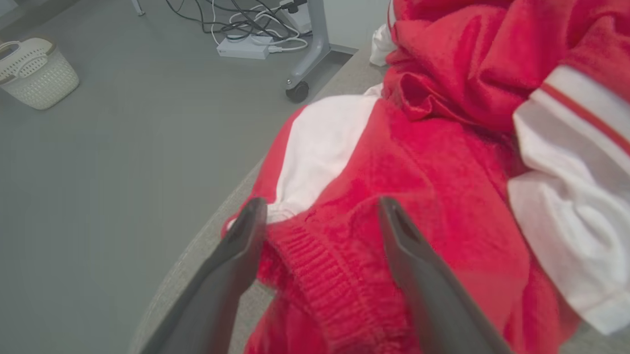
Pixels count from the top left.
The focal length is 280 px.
[request] Compare the depth of the surface at (487, 64) and the white basket near (30, 73). Which is farther?
[reply] the white basket near (30, 73)
[request] Compute the depth of the wheeled frame leg near (316, 31) in camera coordinates. Round it.
[reply] 74 cm
[request] Tell me how far it is between the surface at (512, 92) and the surface at (334, 145). Round it.
[reply] 8 cm
[request] Find the distance between the surface at (301, 83) and the camera. Round it.
[reply] 75 cm
[request] What's the z-distance of the power strip near (243, 47) from the camera? Round it.
[reply] 93 cm
